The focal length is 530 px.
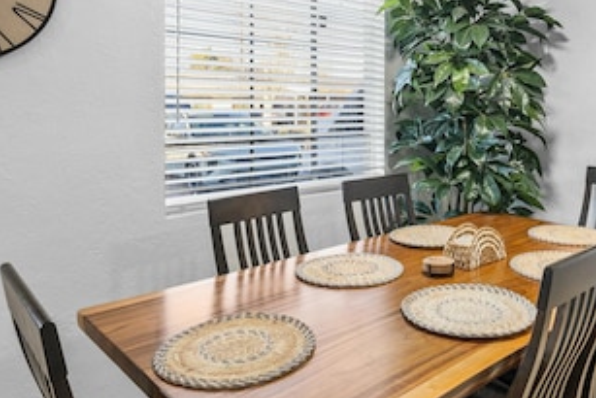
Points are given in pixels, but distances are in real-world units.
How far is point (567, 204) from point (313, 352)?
240 cm

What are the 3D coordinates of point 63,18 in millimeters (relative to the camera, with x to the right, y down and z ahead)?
(-925, -740, 2234)

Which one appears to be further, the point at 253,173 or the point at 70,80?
the point at 253,173

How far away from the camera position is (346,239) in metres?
3.28

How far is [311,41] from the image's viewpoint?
10.0ft

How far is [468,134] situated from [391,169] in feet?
2.31

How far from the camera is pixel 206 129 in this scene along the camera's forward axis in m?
2.73

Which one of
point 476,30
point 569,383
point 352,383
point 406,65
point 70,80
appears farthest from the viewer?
point 406,65

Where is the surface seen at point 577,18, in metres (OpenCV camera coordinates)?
(1.67, -1.07, 2.85)

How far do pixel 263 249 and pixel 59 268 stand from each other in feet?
2.64

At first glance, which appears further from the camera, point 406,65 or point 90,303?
point 406,65

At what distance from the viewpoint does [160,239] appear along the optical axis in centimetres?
262

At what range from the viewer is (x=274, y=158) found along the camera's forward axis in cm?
301

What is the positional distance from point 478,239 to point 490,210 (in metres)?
1.16

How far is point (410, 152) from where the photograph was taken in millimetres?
3660

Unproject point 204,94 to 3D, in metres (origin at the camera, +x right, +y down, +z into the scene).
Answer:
(-0.44, -0.53, 2.69)

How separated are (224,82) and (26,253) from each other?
1116mm

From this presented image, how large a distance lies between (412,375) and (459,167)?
6.58 feet

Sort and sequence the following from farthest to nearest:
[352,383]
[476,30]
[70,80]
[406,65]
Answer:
[406,65] → [476,30] → [70,80] → [352,383]

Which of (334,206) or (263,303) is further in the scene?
(334,206)

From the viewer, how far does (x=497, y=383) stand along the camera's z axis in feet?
5.72

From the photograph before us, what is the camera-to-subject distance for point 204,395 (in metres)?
1.21

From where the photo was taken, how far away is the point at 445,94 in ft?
9.42
